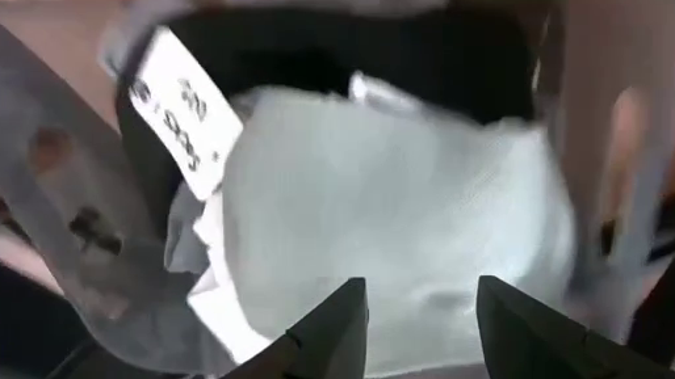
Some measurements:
Q: Someone sharing the camera's viewpoint is told to glance toward the printed tag located at (183, 108). With 12 o'clock straight ahead, should they glance nearer 9 o'clock or 3 o'clock?
A: 9 o'clock
Q: If the photo were flipped horizontally, which side would the printed tag located at (183, 108) be on, right or left?
A: right
